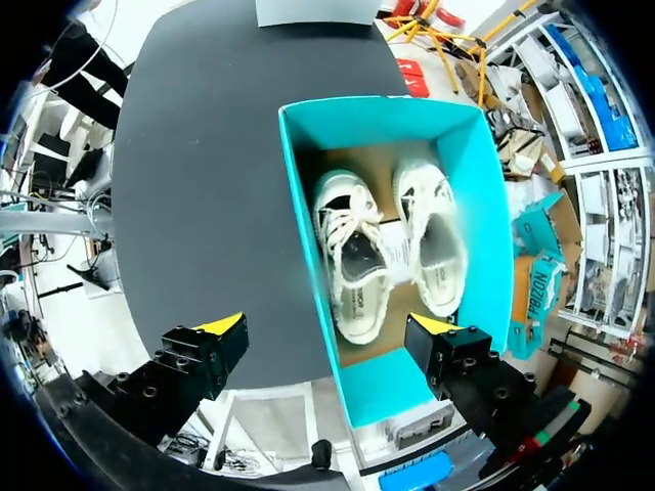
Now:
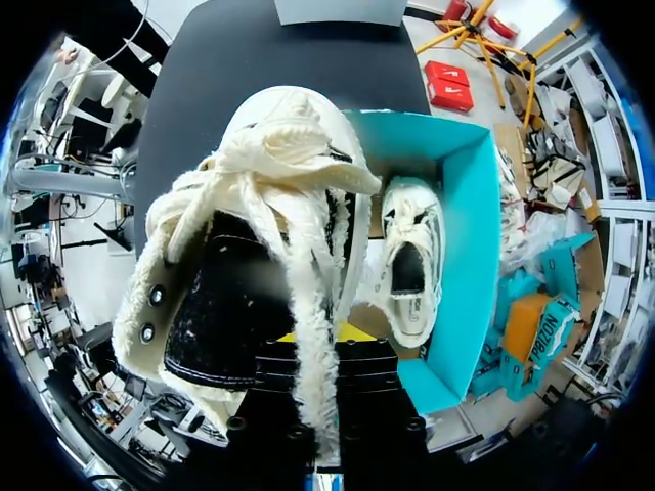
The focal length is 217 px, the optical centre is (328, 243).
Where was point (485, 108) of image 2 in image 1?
[440, 95]
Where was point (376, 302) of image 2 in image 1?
[415, 279]
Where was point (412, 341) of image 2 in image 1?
[445, 310]
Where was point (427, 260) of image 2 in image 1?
[454, 228]
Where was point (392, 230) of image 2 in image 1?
[416, 206]
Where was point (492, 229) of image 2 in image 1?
[500, 196]
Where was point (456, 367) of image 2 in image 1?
[492, 323]
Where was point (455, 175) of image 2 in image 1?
[453, 152]
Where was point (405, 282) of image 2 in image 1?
[436, 254]
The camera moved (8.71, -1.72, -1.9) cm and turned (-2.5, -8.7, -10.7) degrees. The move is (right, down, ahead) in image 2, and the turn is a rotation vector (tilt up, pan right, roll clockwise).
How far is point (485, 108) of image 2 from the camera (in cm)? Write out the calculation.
In image 1: (440, 95)
Lens distortion: too large to triangulate
Depth ≈ 100.1 cm
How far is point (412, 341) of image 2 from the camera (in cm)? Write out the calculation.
In image 1: (445, 310)
Lens distortion: too large to triangulate
Depth ≈ 30.7 cm
